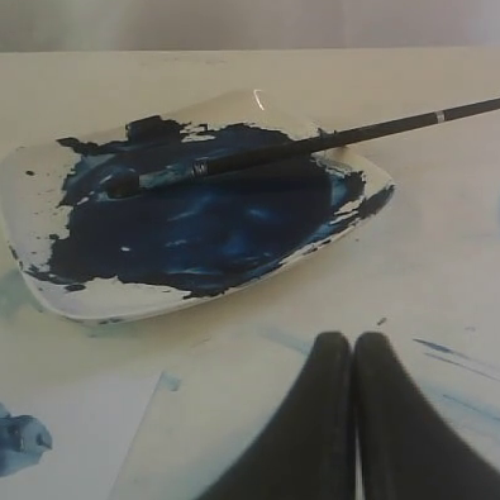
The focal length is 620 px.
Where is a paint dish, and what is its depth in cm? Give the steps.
Position in the image: (98, 257)
Edges: (12, 251), (363, 159)
Apparent span = sqrt((363 - 12)**2 + (251 - 159)**2) = 363 px
Real span ~ 24.3 cm
Distance = focal length * real span / apparent span = 620 * 24.3 / 363 = 41.5 cm
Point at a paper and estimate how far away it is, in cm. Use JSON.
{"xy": [28, 476], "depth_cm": 28.1}
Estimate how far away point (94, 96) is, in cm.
62.5
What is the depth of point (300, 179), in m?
0.468
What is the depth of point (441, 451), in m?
0.077
